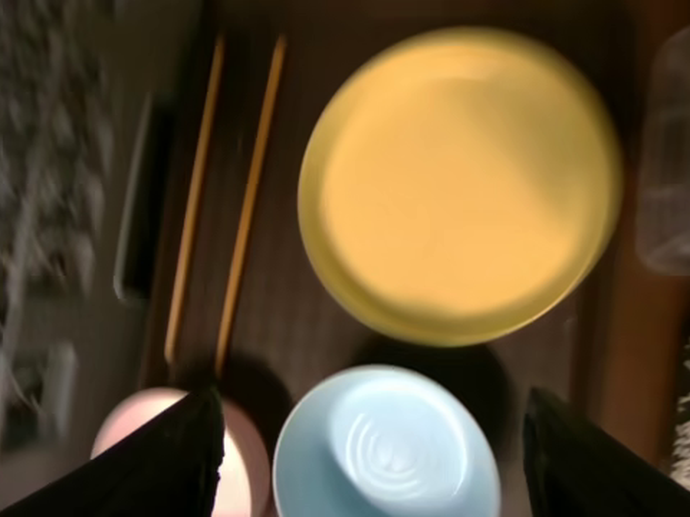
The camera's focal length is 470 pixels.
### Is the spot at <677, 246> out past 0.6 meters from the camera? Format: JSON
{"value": false}

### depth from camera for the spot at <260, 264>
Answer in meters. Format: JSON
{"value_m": 0.331}

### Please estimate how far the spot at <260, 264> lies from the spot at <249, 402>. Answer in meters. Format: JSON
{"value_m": 0.095}

